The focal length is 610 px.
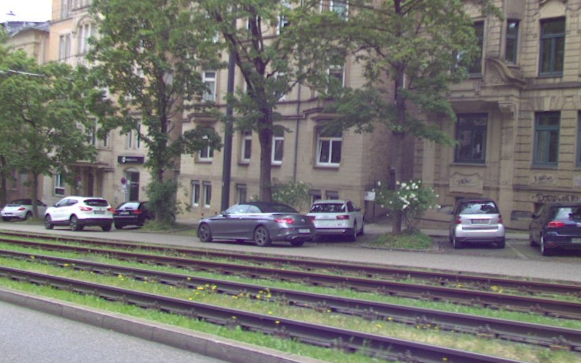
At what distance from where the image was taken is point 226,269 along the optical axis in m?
11.4

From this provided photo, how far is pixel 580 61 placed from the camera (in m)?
21.5

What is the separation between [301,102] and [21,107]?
2075cm

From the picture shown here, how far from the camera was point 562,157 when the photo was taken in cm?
2603

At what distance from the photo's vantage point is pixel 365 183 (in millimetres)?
28509

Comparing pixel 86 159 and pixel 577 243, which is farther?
pixel 86 159

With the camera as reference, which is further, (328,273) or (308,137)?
(308,137)

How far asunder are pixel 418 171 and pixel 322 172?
17.9 feet

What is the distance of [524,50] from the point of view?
22.8 metres

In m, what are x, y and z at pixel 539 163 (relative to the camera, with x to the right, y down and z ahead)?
(9.41, -0.67, 22.64)

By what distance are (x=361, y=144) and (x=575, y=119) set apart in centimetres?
967

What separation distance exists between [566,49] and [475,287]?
20054mm

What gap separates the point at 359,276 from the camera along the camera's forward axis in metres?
11.0

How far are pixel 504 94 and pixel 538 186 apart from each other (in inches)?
141

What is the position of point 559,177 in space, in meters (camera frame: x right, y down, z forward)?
(9.86, -0.16, 21.92)

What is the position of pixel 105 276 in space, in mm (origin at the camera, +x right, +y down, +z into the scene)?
(-3335, 1655, 11142)

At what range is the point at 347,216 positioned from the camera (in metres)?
21.1

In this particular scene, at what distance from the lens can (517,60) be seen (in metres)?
22.9

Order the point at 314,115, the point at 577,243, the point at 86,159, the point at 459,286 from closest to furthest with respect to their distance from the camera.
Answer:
1. the point at 459,286
2. the point at 577,243
3. the point at 314,115
4. the point at 86,159

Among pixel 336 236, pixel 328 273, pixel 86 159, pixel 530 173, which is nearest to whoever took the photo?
pixel 328 273

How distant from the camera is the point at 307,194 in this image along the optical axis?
25.9 meters

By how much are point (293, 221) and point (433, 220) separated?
29.7 feet

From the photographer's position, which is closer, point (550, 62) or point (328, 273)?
point (328, 273)
